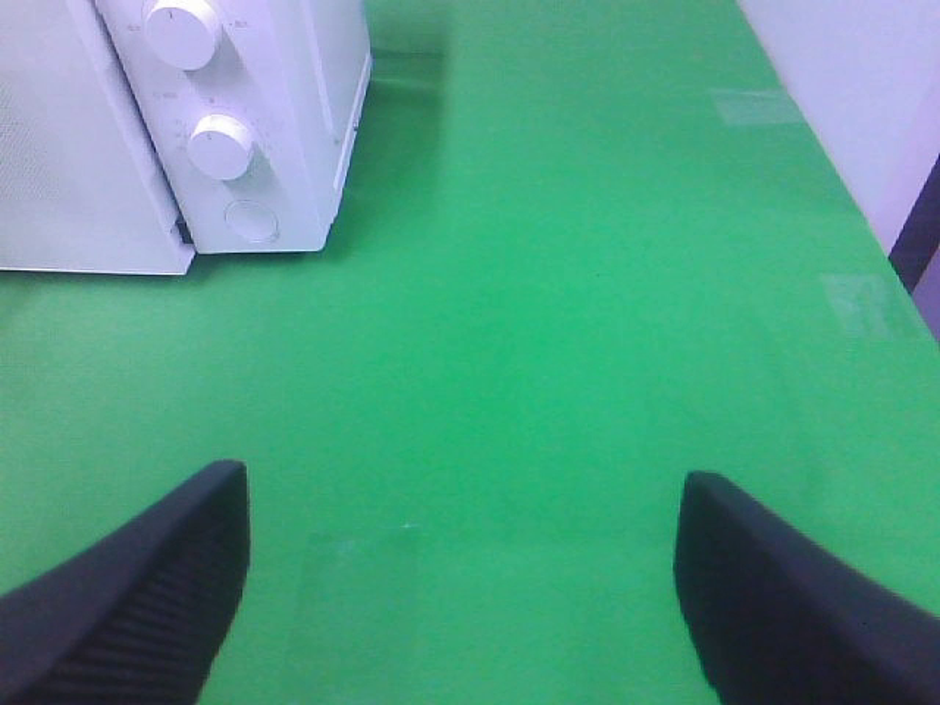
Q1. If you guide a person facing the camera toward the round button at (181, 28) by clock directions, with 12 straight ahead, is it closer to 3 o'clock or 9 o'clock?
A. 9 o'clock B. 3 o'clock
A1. B

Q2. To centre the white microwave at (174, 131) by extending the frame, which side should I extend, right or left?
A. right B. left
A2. B

